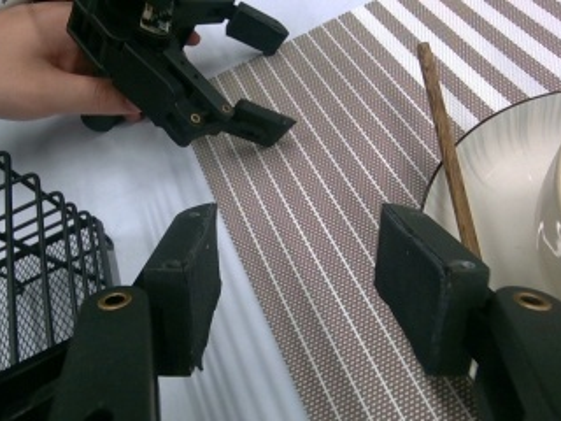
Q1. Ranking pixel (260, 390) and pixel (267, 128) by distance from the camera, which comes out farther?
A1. Pixel (267, 128).

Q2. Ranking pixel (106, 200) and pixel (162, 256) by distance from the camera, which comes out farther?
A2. Pixel (106, 200).

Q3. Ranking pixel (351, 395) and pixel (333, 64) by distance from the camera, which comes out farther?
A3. Pixel (333, 64).

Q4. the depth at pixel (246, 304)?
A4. 20.4 cm.

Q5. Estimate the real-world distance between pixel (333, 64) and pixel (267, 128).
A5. 8.5 cm.

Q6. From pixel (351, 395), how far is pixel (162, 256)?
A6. 13.9 cm.

